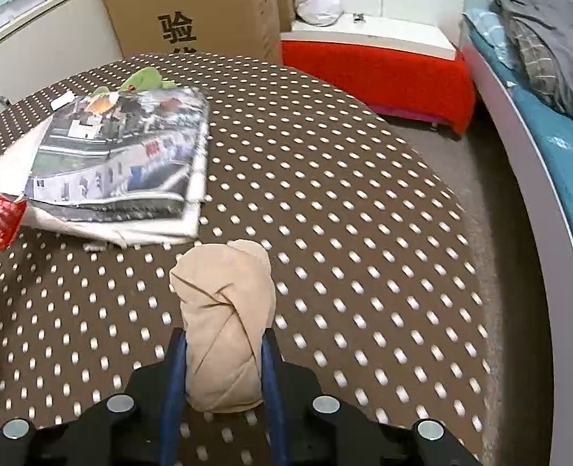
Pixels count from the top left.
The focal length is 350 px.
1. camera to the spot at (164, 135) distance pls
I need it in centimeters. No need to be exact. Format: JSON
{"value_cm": 18}
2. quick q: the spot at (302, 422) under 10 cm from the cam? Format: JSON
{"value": true}
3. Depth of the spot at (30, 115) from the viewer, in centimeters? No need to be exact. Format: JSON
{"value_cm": 28}
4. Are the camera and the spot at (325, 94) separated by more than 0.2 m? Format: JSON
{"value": true}
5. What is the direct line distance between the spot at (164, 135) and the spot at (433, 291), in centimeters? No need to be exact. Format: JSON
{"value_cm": 16}
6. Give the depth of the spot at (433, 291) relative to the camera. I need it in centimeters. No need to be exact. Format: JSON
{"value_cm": 15}
